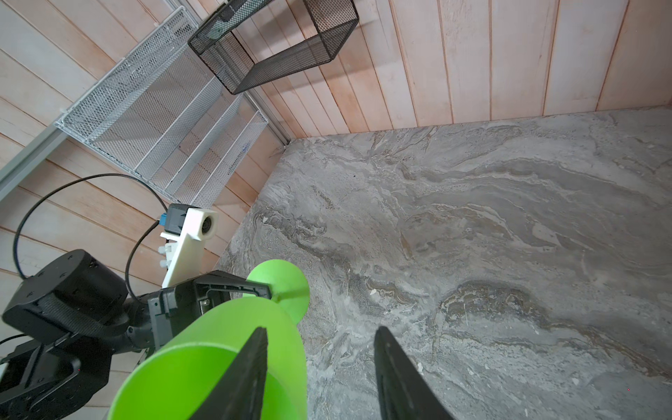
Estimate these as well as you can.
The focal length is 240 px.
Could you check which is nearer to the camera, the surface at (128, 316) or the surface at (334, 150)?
The surface at (128, 316).
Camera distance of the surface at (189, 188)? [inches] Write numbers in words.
Twenty-four inches.
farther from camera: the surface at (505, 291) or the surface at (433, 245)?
The surface at (433, 245).
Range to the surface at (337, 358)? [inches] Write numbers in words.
Fifteen inches.
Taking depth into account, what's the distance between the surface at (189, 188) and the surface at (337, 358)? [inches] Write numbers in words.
Twenty inches.
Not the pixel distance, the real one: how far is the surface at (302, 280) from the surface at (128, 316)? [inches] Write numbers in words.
Seven inches.
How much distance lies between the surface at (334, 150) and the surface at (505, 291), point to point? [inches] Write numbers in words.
Nineteen inches.
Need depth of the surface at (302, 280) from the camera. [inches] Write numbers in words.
Ten inches.
